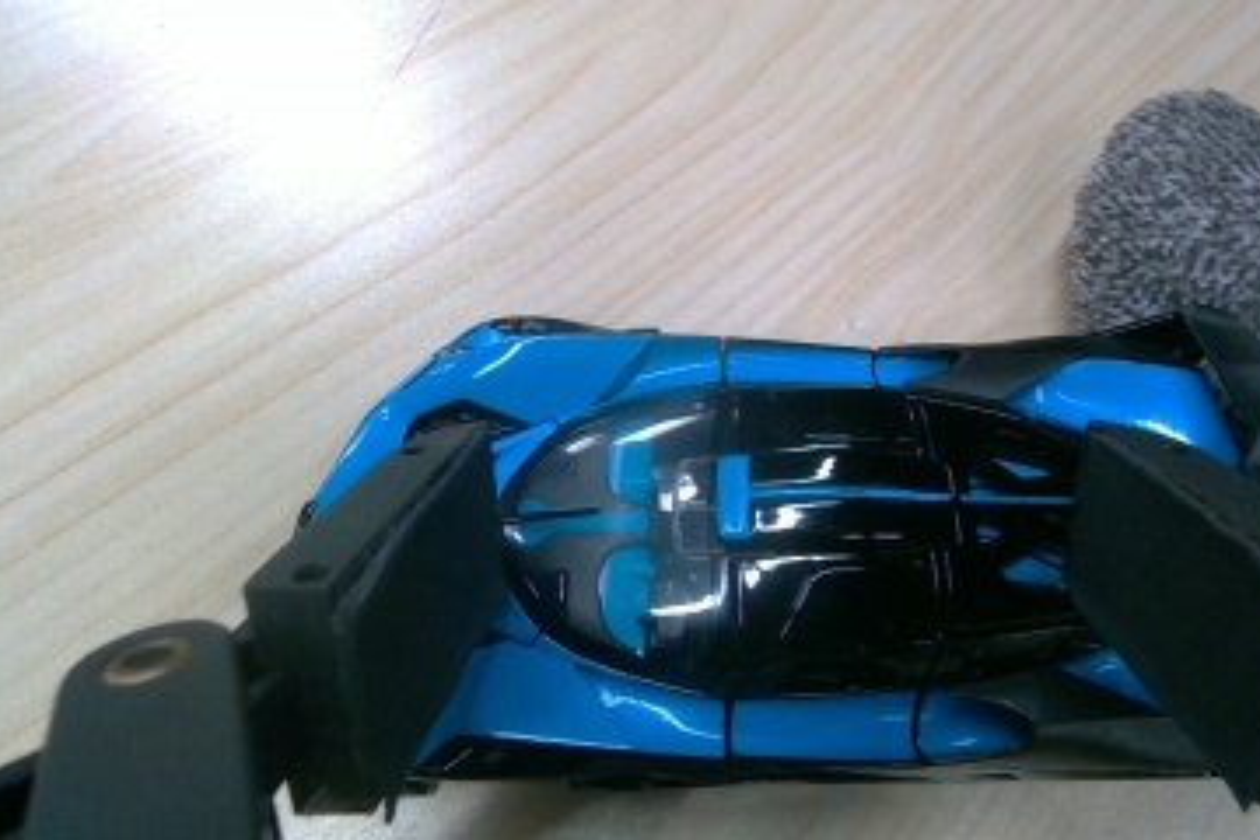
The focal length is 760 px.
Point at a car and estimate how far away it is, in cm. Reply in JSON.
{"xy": [789, 614], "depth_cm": 9.4}
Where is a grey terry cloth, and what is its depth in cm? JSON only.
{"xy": [1209, 225], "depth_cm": 13.5}
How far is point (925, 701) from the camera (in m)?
0.097
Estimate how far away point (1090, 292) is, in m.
0.143
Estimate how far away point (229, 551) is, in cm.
12.3
